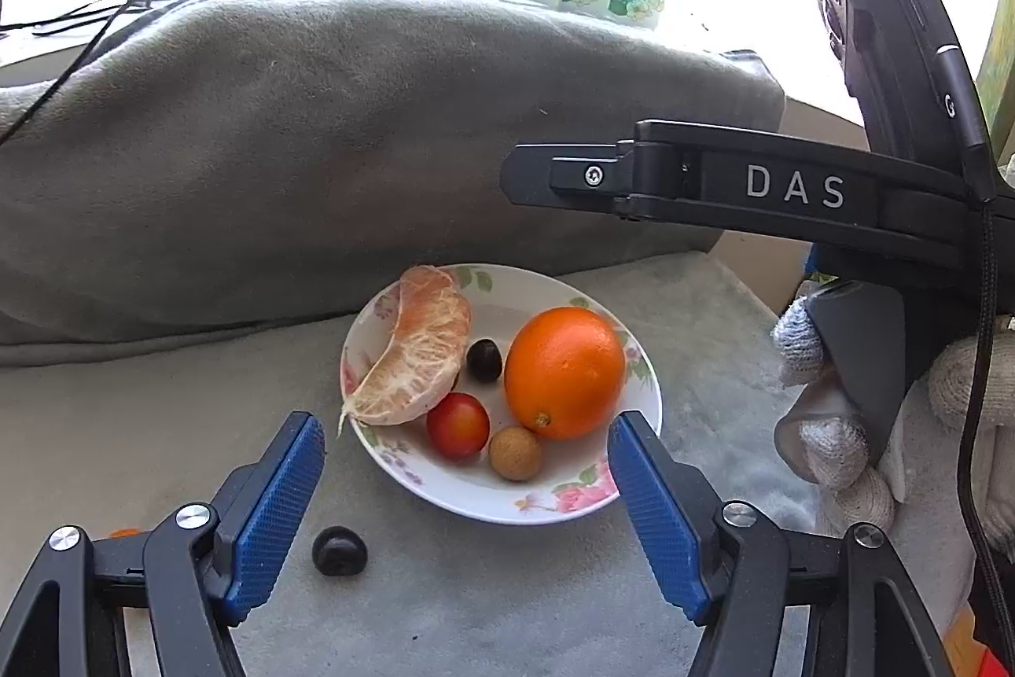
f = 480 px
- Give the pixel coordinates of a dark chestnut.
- (484, 361)
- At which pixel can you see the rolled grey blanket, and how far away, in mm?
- (288, 163), 212 millimeters
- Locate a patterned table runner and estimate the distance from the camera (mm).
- Not in the image
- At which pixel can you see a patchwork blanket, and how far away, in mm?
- Not in the image
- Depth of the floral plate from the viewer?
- About 210 millimeters
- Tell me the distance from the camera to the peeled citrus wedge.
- About 229 millimeters
